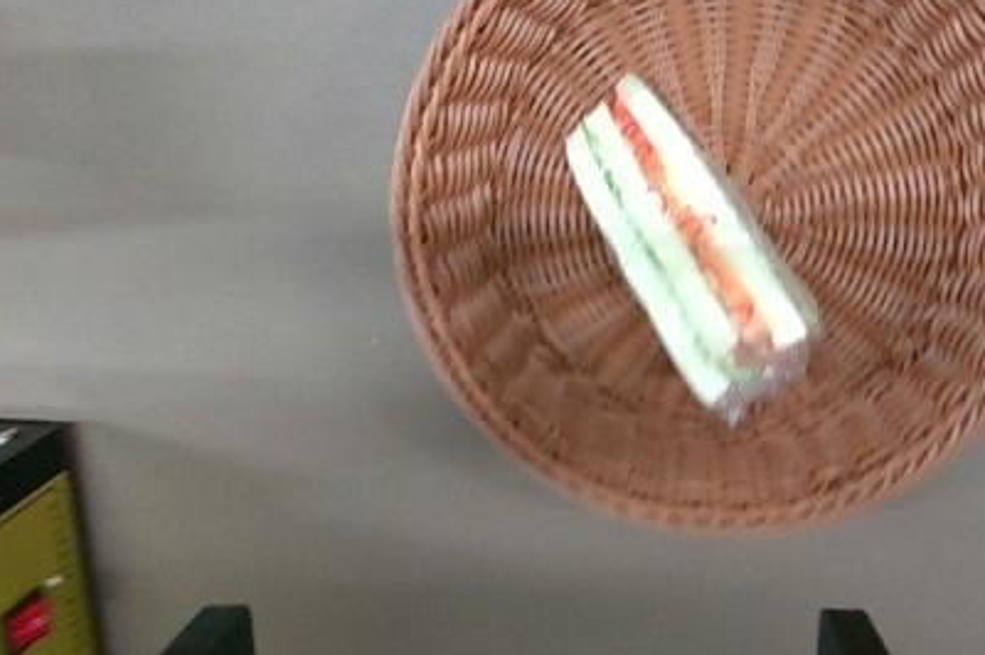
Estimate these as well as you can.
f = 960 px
Operator: side-to-side offset of the reddish-brown woven basket at 954,131 from fingertips
(in m)
Robot: About 0.169 m right.
Operator: What's the remaining forward stroke to the reddish-brown woven basket at 954,131? (in m)
Robot: Roughly 0.289 m.
Operator: In the wrist-mounted camera's picture, how far above or below the tool's aim does the reddish-brown woven basket at 954,131 appear? (in m)
Robot: Nudge it 0.090 m up.
